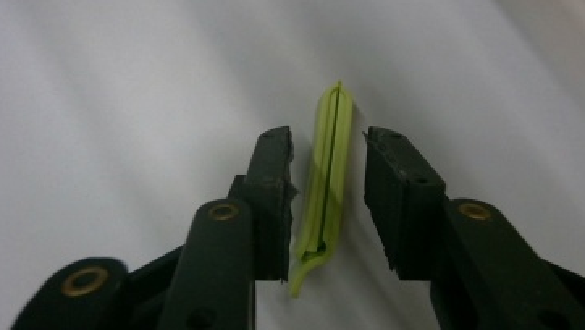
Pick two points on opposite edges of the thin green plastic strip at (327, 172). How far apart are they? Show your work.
Real span ≈ 5.6 cm
Endpoints: (312, 266), (342, 88)
Span in pixels = √((342 − 312)² + (266 − 88)²) = 181 px
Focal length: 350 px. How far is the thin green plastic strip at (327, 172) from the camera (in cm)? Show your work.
Distance = focal length × real span ÷ span in pixels = 350 × 5.6 ÷ 181 = 10.8 cm
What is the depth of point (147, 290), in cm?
6.3
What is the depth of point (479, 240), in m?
0.061
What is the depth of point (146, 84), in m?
0.122
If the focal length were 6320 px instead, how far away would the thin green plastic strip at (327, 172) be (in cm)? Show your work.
Distance = focal length × real span ÷ span in pixels = 6320 × 5.6 ÷ 181 = 195.5 cm
